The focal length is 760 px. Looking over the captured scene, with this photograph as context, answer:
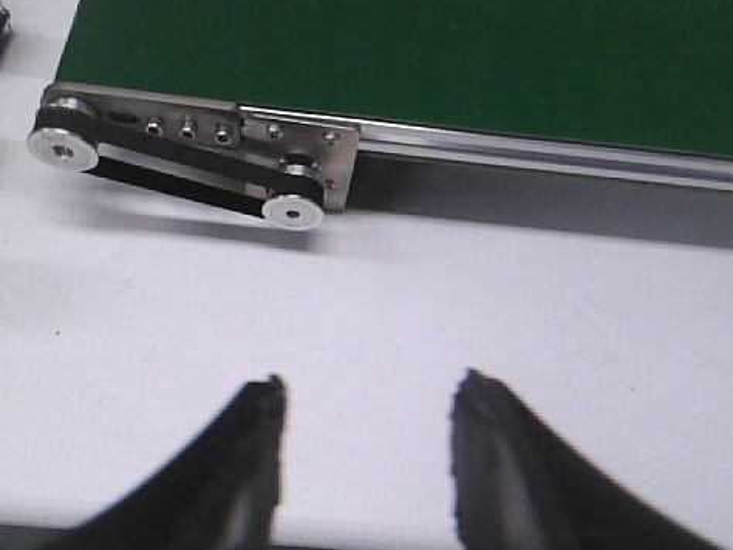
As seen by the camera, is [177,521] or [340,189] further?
[340,189]

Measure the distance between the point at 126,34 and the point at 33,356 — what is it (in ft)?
0.472

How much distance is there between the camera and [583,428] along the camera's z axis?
0.343m

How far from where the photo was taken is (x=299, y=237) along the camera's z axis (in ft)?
1.216

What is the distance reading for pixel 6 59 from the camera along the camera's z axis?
39.8 cm

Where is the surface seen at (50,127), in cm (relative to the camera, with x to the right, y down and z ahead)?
(-12.4, -5.8, 29.9)

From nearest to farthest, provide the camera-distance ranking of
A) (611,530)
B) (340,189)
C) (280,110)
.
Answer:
(611,530) → (280,110) → (340,189)

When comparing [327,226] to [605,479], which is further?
[327,226]

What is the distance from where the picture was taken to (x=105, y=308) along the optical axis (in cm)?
34.3

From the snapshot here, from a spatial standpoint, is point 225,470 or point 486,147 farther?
point 486,147

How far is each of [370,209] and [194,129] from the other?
10.2cm

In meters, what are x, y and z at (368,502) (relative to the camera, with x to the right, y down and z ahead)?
(0.001, 0.094, 0.318)

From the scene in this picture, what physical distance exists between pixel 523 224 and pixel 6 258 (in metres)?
0.248

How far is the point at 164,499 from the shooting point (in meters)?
0.083

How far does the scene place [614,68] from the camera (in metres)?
0.350

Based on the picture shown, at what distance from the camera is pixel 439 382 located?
345mm

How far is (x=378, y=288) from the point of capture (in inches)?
14.29

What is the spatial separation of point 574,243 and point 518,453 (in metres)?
0.306

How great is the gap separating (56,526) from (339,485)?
0.112 metres

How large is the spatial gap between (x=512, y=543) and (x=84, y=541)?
2.01 inches

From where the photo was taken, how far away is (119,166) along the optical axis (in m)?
0.328

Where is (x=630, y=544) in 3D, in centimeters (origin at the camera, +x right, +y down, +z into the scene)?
(2.5, 2.6, 7.4)

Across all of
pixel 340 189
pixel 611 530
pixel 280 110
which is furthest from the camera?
pixel 340 189
